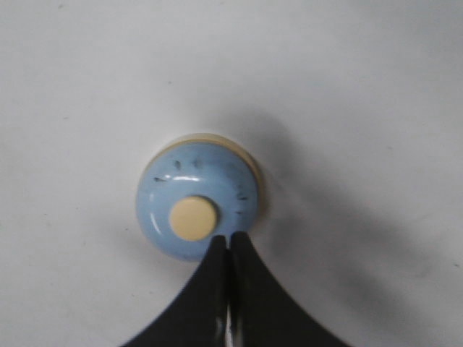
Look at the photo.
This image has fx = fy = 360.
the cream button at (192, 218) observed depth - 14.8 cm
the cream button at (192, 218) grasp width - 2.0 cm
